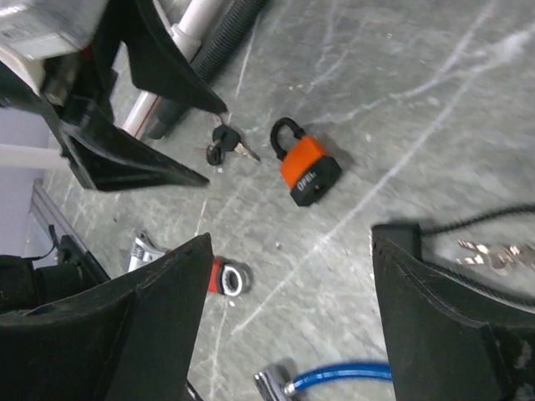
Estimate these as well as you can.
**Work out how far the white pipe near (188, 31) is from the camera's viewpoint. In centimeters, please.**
38.1 centimeters

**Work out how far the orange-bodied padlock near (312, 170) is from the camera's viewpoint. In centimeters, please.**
28.8 centimeters

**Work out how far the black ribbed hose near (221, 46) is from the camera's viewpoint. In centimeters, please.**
35.8 centimeters

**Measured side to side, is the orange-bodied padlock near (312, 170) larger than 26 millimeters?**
yes

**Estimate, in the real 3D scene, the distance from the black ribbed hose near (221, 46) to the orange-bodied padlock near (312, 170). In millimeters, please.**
171 millimeters

